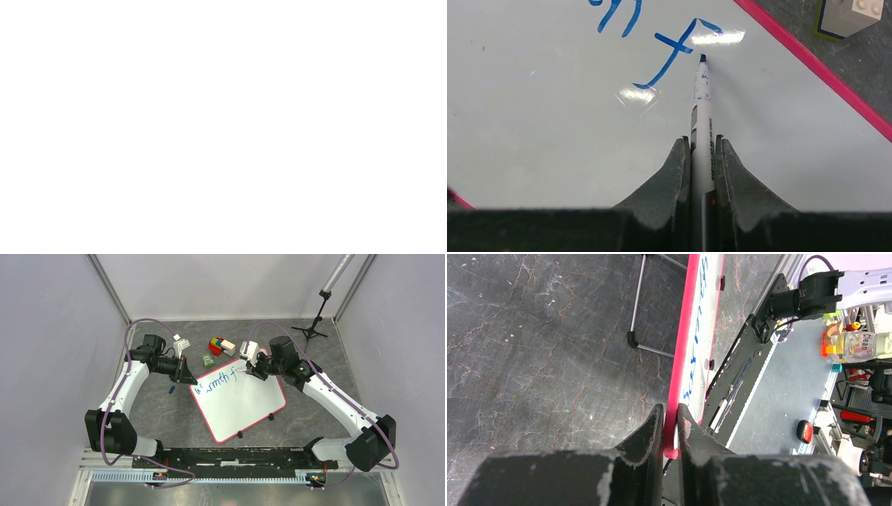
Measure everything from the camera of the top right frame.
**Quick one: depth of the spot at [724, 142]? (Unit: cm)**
13.1

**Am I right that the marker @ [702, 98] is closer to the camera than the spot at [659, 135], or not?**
yes

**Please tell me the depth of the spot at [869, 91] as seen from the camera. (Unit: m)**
0.381

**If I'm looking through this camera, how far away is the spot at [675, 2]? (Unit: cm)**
17.4

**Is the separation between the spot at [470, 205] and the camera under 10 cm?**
no

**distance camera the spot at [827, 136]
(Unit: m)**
0.180

